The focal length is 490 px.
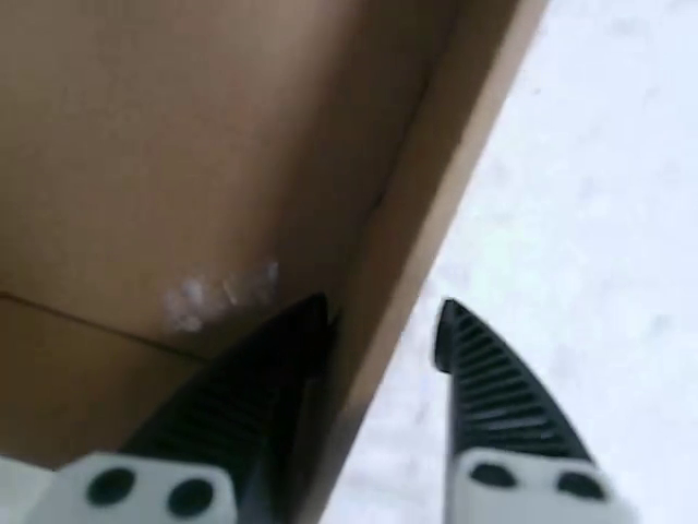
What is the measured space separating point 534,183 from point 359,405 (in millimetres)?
87

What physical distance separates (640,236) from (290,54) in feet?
0.37

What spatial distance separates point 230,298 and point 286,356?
0.122 ft

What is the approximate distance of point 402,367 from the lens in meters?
0.15

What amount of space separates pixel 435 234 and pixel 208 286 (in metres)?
0.08

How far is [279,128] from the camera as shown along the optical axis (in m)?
0.13

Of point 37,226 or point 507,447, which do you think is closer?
point 507,447

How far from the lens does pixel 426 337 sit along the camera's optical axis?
14.9cm

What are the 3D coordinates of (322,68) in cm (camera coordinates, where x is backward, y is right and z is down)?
(-13.1, -1.0, -5.2)

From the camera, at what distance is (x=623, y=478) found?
163mm

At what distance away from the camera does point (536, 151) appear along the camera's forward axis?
0.461 feet

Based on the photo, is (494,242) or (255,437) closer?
(255,437)

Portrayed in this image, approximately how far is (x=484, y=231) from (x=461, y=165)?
0.214 ft

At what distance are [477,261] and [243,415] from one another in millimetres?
82

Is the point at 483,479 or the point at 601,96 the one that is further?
the point at 601,96

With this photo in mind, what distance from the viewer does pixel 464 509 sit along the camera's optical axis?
0.235 feet

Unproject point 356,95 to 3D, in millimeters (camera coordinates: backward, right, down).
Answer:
(-133, -1, -45)

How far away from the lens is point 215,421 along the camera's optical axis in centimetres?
9.1

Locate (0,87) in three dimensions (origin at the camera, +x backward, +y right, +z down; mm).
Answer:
(-122, -90, -44)

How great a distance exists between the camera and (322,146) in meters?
0.14

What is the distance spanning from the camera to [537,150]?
5.53 inches
